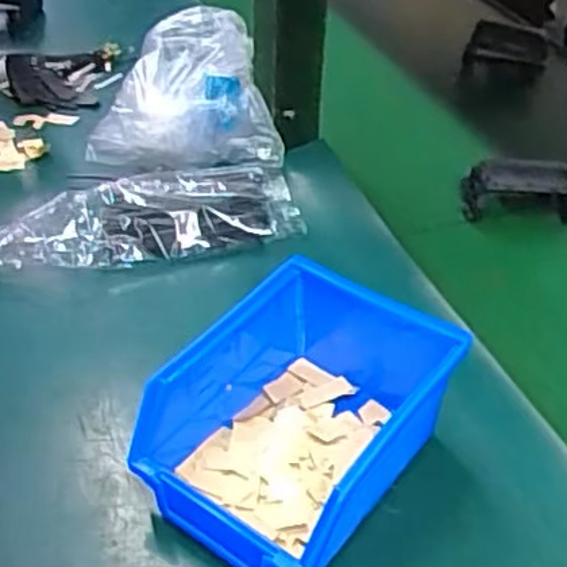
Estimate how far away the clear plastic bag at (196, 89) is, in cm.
64.5
